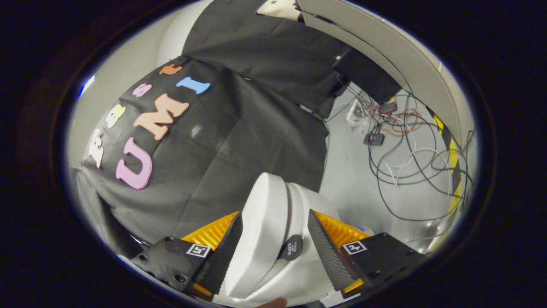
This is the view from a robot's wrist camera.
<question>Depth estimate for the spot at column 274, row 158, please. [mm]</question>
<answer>Approximately 870mm.</answer>
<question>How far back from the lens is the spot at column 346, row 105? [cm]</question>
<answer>Approximately 90.0cm.</answer>
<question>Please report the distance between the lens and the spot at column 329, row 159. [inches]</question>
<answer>Approximately 36.3in.</answer>
